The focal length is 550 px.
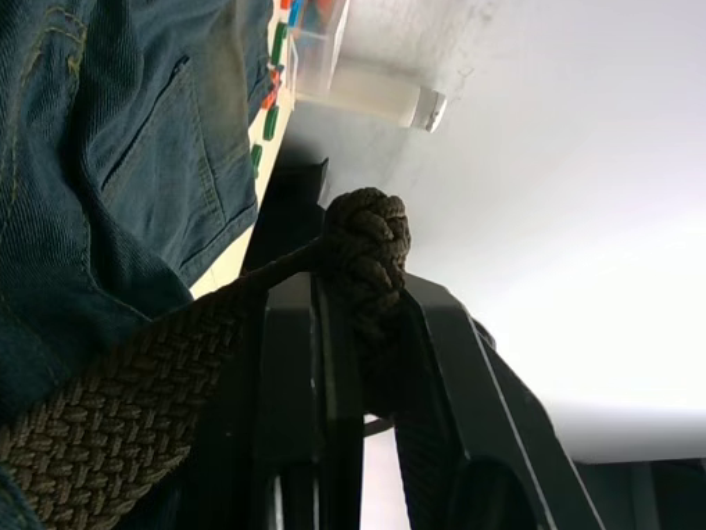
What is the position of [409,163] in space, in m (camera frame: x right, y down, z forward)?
(0.098, -0.181, 0.966)

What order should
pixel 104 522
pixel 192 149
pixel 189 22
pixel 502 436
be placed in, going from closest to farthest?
1. pixel 502 436
2. pixel 104 522
3. pixel 189 22
4. pixel 192 149

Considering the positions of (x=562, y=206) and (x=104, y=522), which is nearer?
(x=104, y=522)

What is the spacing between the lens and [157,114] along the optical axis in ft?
0.825

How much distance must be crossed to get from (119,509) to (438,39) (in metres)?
0.757

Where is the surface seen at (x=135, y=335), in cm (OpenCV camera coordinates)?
(-4.6, 1.5, 11.1)

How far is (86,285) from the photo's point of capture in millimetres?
173

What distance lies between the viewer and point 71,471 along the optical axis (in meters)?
0.093

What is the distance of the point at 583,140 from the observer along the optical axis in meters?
0.844

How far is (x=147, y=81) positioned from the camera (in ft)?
0.749

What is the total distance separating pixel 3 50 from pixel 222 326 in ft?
0.290

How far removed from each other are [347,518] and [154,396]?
5.3cm

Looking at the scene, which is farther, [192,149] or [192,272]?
[192,272]

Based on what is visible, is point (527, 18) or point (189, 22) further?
point (527, 18)

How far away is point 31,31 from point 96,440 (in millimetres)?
108

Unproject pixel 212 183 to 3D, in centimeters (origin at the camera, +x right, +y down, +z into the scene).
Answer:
(-9.7, -5.6, 36.7)

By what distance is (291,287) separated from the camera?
0.084m

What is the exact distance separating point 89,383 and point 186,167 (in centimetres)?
23.4

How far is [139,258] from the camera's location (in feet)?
0.708

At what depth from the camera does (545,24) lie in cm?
69.1

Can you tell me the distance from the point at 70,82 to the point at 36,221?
47 millimetres

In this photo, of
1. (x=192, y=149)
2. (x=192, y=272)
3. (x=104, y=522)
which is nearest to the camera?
(x=104, y=522)

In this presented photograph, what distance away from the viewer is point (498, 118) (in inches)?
33.12
